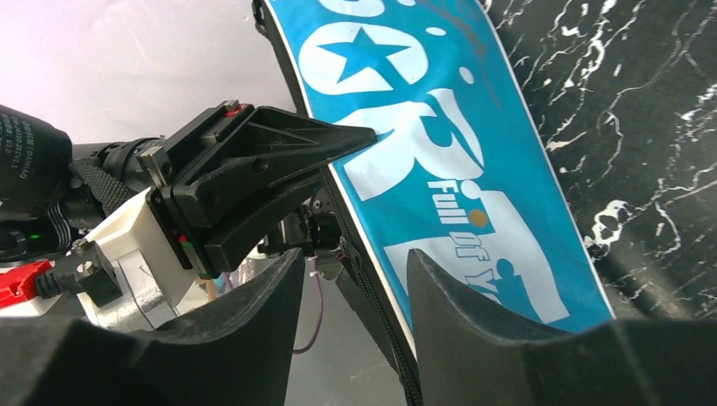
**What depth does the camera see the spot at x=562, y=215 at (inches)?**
10.0 inches

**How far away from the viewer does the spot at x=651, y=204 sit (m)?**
0.298 meters

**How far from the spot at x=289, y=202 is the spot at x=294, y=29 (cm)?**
16.8 centimeters

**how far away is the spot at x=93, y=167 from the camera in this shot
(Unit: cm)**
19.8 centimeters

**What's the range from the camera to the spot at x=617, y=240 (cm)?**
31.6 centimeters

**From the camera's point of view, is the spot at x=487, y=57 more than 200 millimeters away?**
yep

